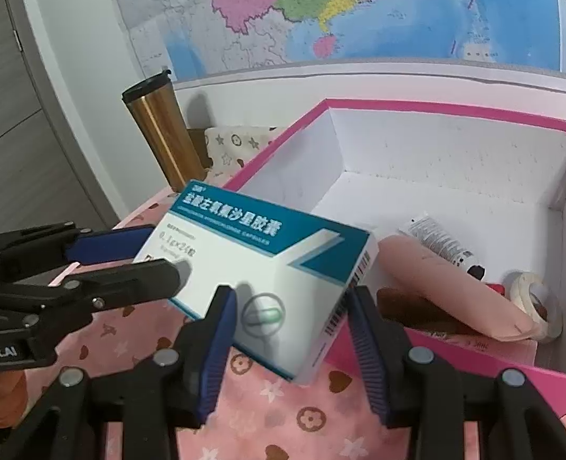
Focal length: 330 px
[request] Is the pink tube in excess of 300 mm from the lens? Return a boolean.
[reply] false
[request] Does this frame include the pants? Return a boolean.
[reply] false
